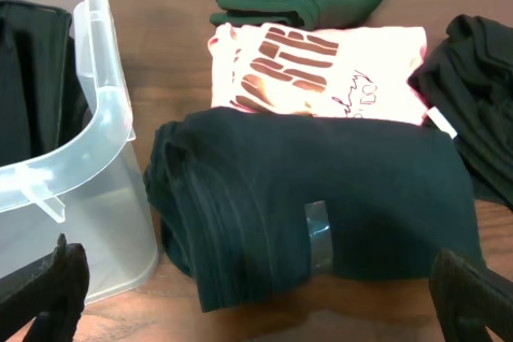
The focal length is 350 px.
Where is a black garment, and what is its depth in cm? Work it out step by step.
Position in the image: (243, 166)
Edges: (163, 217), (465, 170)
Span in the image = sqrt((465 - 163)**2 + (217 - 170)**2) = 306 px
Physical span ~ 18.6 cm
Distance from the camera = focal length * physical span / span in the image = 350 * 18.6 / 306 = 21.3 cm
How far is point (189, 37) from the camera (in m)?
0.380
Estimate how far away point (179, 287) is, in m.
0.210
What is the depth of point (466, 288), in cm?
8.0
